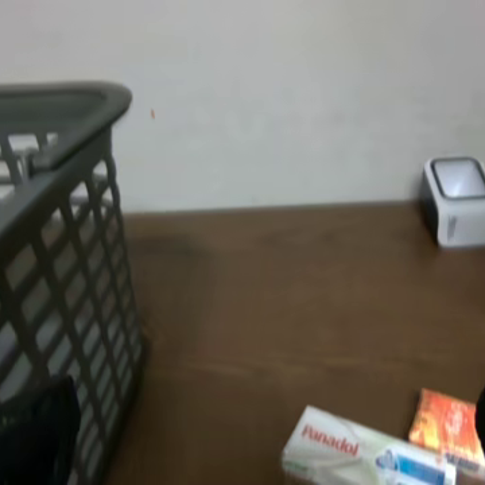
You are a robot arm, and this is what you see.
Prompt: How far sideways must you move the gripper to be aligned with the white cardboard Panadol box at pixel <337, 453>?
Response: right 1.9 in

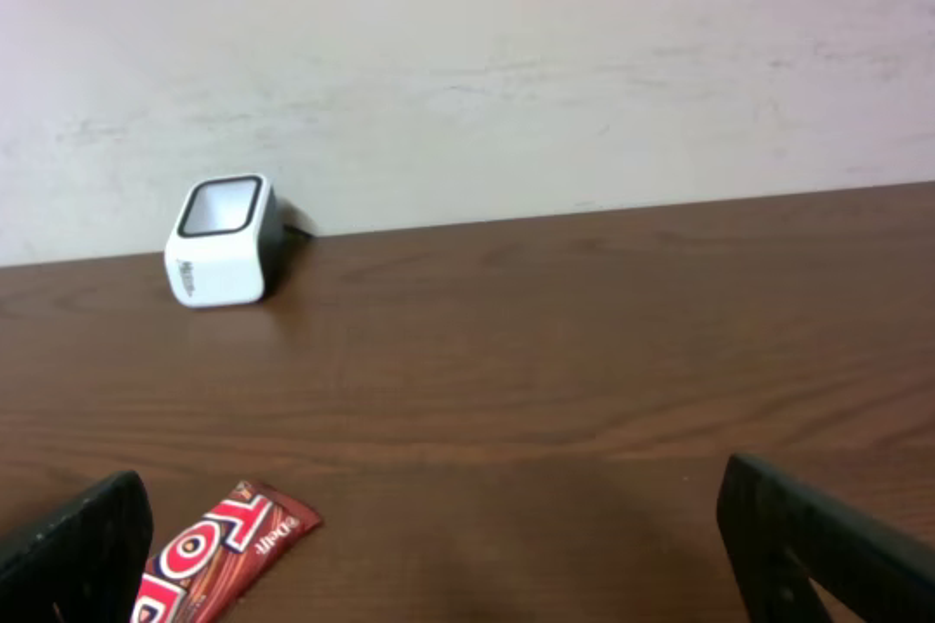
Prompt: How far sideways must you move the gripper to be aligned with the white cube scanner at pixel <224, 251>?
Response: left 6.8 in

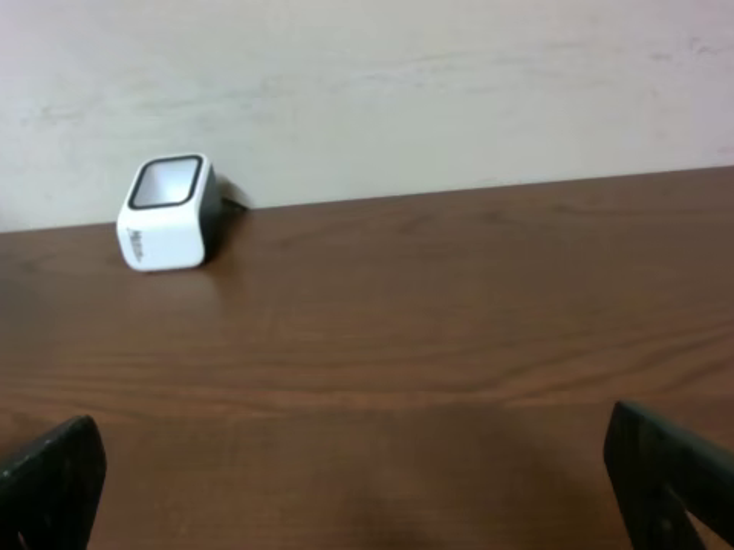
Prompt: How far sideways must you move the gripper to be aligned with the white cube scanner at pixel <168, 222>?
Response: left 6.8 in

